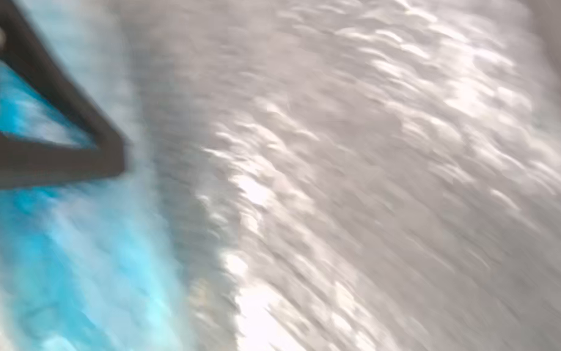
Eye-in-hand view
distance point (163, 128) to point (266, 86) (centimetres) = 4.9
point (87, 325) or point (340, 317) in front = point (87, 325)
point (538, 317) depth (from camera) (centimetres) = 15.3
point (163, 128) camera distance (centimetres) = 17.8
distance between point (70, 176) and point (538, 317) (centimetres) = 16.2
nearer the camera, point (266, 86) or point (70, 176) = point (70, 176)
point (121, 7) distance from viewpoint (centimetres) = 18.2
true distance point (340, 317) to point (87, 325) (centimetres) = 9.5
